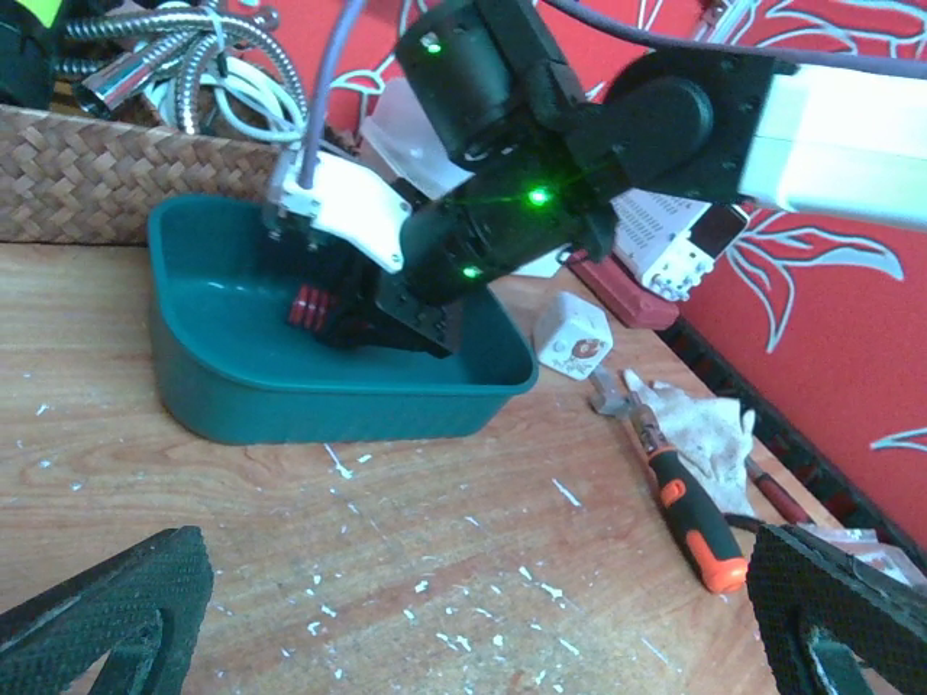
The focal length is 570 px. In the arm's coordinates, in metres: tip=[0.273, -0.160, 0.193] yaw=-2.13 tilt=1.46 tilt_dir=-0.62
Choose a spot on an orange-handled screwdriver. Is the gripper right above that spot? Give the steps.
Orange-handled screwdriver: pixel (700, 529)
Going straight down, the gripper lands: below the picture
Gap right in the picture ≈ 0.268 m
Gap up in the picture ≈ 0.223 m
Picture right, in the arm's axes = (cos(yaw), sin(yaw)) = (cos(-2.13), sin(-2.13)) = (-0.531, -0.848)
Picture up, in the arm's axes = (-sin(yaw), cos(yaw)) = (0.848, -0.531)
Move = gap right × picture right + gap up × picture up = 0.268 × (-0.531, -0.848) + 0.223 × (0.848, -0.531) = (0.047, -0.346) m
New position = tip + move = (0.273, -0.160) + (0.047, -0.346) = (0.320, -0.506) m
Length of the move = √(0.047² + (-0.346)²) = 0.349 m
Lined up (within 0.02 m)? 0.349 ≥ 0.02, so no
